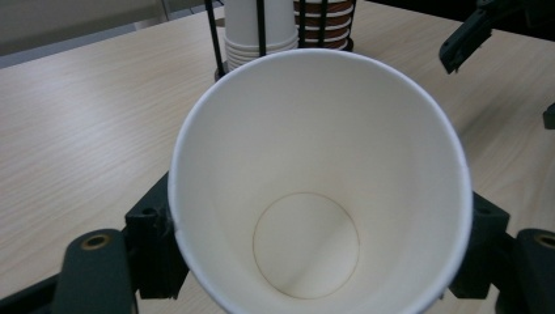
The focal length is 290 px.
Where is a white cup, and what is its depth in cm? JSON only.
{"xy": [321, 191], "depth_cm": 14.3}
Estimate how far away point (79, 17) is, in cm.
134.1
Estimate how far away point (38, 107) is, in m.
0.306
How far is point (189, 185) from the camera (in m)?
0.075
